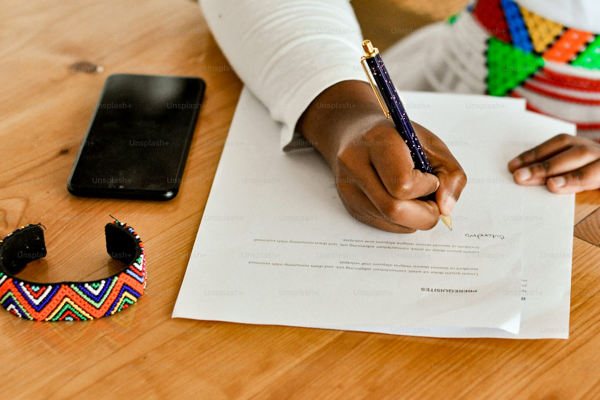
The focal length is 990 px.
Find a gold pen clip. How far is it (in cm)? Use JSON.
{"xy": [370, 54], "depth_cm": 61.4}
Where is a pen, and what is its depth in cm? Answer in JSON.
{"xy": [396, 110], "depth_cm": 63.0}
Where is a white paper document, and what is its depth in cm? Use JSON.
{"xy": [376, 270], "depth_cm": 61.7}
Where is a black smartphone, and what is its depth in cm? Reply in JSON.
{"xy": [138, 137], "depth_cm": 69.6}
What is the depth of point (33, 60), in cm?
78.0
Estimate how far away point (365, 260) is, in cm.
62.3
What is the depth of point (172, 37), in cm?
81.7
